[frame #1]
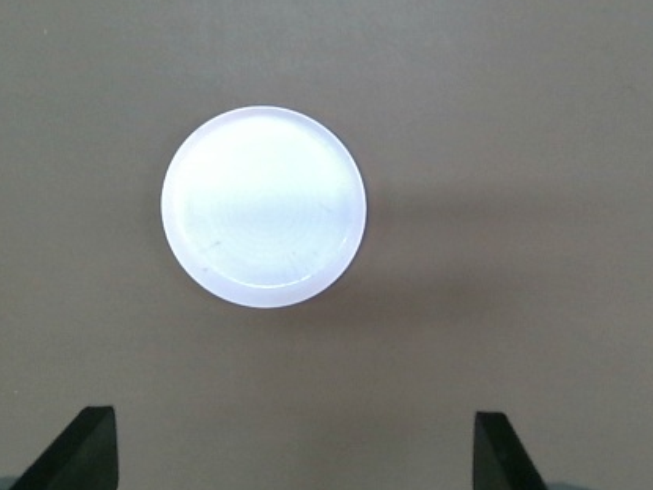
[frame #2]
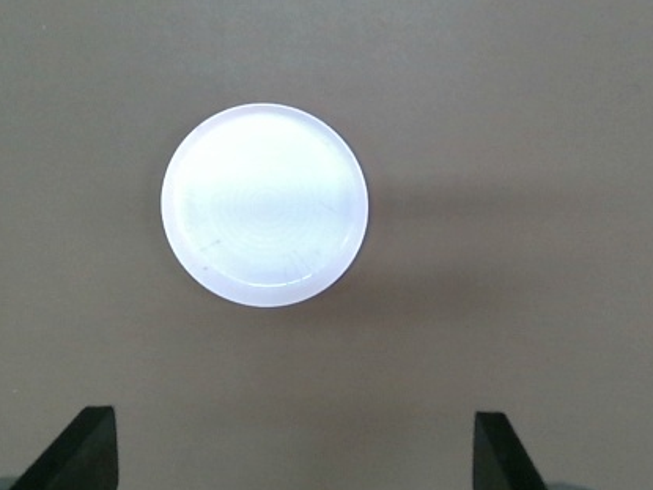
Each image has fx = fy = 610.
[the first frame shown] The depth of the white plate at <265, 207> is 56.7 centimetres.
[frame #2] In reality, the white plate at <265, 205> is 18.7 centimetres wide.
